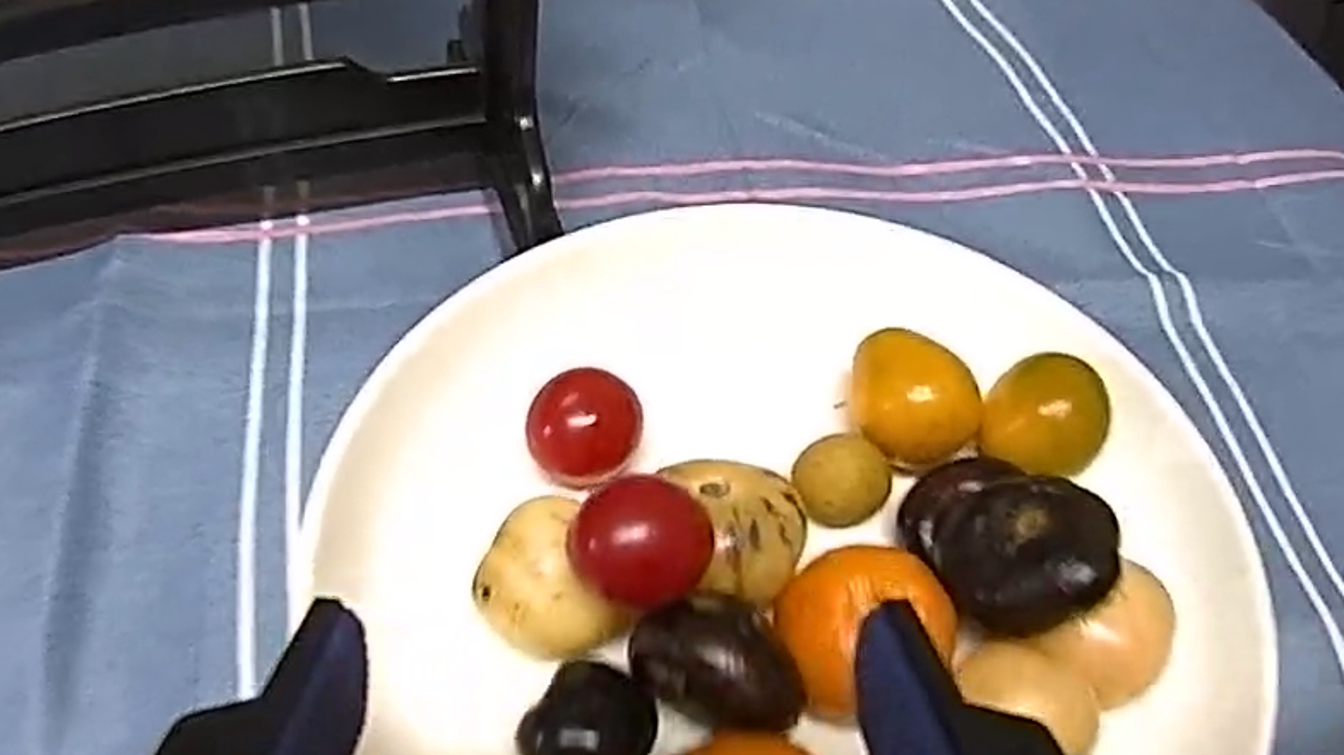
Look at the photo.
Prompt: Would the red round fruit at (639,540) be narrow enough for fingers opened to 7 centimeters? Answer yes or no.
Response: Yes.

Prompt: When the white plate at (735,315) is moved over to the red round fruit at (639,540), does it end up farther from the camera or closer to it?
Response: Closer.

Prompt: In the displayed image, does the red round fruit at (639,540) lie down or up relative to the white plate at (735,315)?
Response: Down.

